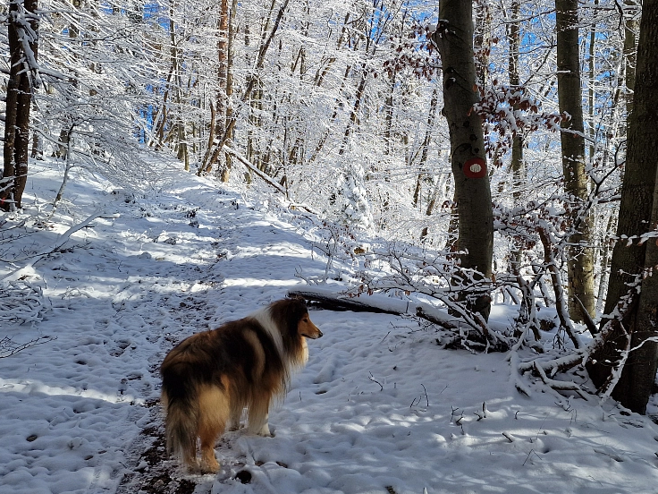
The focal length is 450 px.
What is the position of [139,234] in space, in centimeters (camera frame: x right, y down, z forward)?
(-418, -31, 1042)

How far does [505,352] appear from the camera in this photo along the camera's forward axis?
177 inches

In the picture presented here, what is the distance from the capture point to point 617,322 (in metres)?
3.57

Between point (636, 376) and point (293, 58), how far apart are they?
19520 mm

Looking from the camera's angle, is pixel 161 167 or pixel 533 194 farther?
pixel 161 167

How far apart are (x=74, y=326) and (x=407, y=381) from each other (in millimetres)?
4157

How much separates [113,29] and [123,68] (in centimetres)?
137

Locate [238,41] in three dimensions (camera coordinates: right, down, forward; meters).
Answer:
(-3.56, -8.16, 17.85)

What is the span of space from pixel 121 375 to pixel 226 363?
195 cm

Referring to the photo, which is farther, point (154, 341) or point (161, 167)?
point (161, 167)

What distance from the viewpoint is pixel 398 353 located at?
5.08 m

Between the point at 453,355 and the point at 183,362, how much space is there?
2.70 m

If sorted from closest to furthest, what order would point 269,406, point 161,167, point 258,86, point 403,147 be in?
point 269,406 → point 161,167 → point 403,147 → point 258,86

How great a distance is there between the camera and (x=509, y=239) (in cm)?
501

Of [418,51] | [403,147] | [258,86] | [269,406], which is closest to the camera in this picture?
[269,406]

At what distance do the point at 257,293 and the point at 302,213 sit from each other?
794cm

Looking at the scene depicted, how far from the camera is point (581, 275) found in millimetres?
5608

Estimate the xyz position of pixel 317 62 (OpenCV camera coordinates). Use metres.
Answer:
(-0.44, -7.82, 18.83)

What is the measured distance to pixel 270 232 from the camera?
11605mm

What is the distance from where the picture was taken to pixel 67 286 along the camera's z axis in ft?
22.9

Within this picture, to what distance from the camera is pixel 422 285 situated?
4.55m

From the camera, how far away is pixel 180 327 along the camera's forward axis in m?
6.30

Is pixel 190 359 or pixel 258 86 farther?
pixel 258 86
